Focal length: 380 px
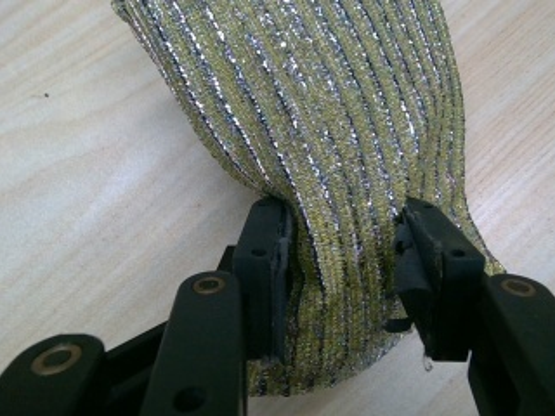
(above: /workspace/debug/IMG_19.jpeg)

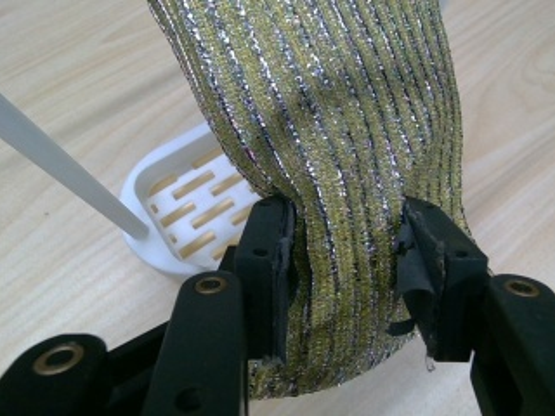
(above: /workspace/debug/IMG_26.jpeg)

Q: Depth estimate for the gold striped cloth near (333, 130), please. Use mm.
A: 91
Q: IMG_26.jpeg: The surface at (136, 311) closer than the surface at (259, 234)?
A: no
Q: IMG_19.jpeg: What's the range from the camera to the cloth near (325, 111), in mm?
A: 89
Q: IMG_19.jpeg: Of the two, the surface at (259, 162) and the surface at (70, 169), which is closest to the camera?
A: surface at (259, 162)
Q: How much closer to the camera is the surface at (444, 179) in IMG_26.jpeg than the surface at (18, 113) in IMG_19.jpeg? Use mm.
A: 25
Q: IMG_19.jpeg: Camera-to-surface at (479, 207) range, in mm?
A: 131
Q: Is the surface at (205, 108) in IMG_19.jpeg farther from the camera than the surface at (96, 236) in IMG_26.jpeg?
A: no
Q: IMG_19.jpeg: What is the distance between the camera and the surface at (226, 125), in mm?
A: 87
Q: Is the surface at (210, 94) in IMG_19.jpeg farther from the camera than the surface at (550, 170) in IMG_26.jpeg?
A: no
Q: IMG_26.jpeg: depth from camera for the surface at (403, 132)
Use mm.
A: 96
